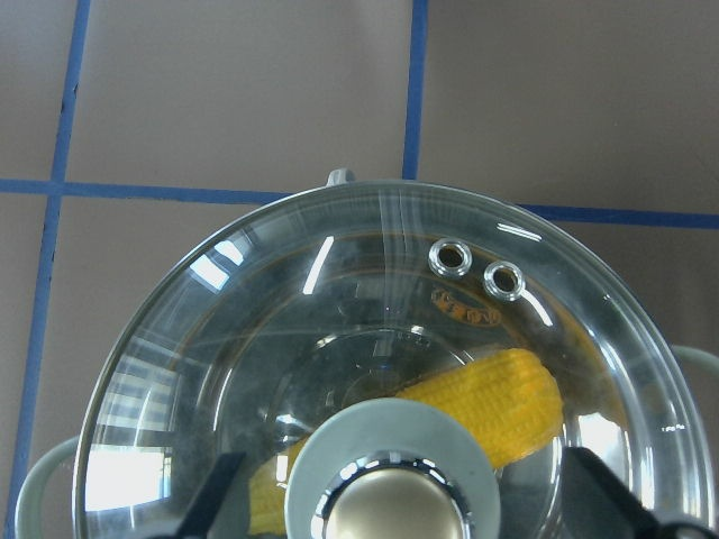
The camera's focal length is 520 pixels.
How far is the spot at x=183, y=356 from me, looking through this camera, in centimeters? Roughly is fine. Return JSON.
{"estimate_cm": 22}
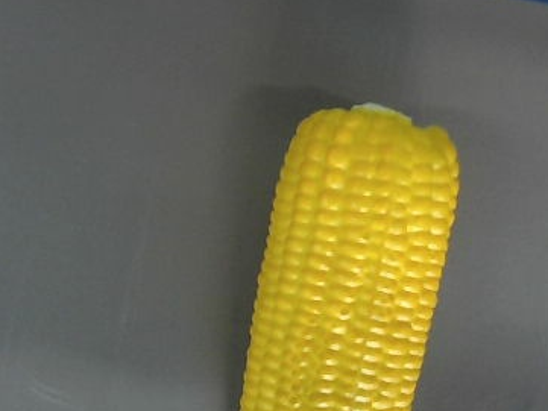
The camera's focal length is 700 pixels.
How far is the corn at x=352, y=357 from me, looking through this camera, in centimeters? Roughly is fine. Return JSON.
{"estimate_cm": 19}
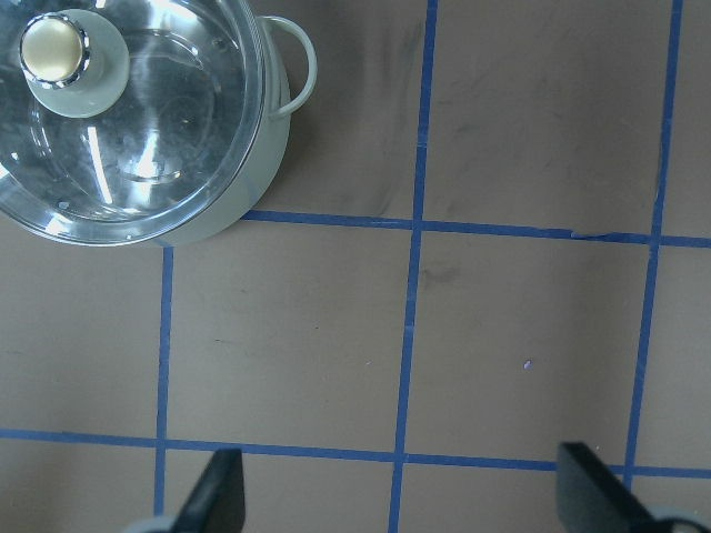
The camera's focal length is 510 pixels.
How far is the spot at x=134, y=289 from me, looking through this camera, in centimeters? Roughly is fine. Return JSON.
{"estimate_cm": 51}
